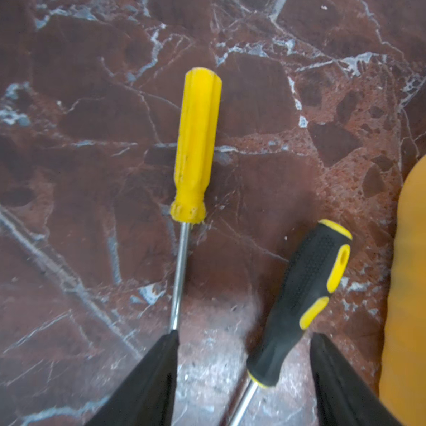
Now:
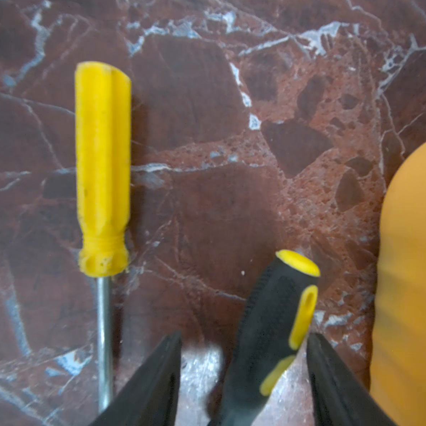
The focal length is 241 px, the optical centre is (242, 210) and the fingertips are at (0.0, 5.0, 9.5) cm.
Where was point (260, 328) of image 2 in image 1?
[305, 271]
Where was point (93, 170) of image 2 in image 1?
[192, 142]
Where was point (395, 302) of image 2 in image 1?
[408, 266]
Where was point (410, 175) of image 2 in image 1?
[422, 169]
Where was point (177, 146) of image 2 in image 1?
[244, 134]
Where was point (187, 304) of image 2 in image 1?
[241, 258]
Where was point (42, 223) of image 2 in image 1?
[141, 182]
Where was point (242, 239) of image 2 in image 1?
[287, 211]
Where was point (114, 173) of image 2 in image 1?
[206, 146]
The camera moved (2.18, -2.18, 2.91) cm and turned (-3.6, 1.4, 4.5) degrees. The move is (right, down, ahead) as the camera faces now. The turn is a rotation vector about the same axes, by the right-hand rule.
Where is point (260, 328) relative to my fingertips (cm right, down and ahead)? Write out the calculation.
Match in image 1: (305, 271)
Lens distortion: small
Without the rotation = (305, 271) rotated by (3.6, -1.4, -4.5) degrees = (302, 250)
Shift in y = 250 - 328 = -78 px
Pixels from centre = 250 - 210 = 40 px
Depth = (focal length * move down - pixels from centre * move ahead) / shift = (241 * (-2.18) - 40 * 2.91) / (-78) = (-525.38 - 116.4) / (-78) = -641.78 / (-78) = 8.2 cm
Right of the camera ≈ 0.6 cm
Down from the camera ≈ 3.8 cm
From the fingertips = (right, down, depth) - fingertips = (0.6, 3.8, 8.2) - (0.0, 5.0, 9.5) = (0.6, -1.2, -1.3) cm
If I closed now, would that point be between the fingertips? maybe
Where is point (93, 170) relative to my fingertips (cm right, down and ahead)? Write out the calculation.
Match in image 1: (192, 142)
Lens distortion: small
Without the rotation = (192, 142) rotated by (3.6, -1.4, -4.5) degrees = (179, 129)
Shift in x = 179 - 93 = 86 px
Pixels from centre = 179 - 242 = -63 px
Depth = (focal length * move right - pixels from centre * move ahead) / shift = (241 * 2.18 - (-63) * 2.91) / 86 = (525.38 - (-183.33)) / 86 = 708.71 / 86 = 8.2 cm
Right of the camera = (x - centre x) * depth / focal length = (93 - 242) * 8.2 / 241 = -5.1 cm
Down from the camera = (y - centre y) * depth / focal length = (170 - 210) * 8.2 / 241 = -1.4 cm
From the fingertips = (right, down, depth) - fingertips = (-5.1, -1.4, 8.2) - (0.0, 5.0, 9.5) = (-5.1, -6.4, -1.3) cm
If I closed now, would that point be between the fingertips? no
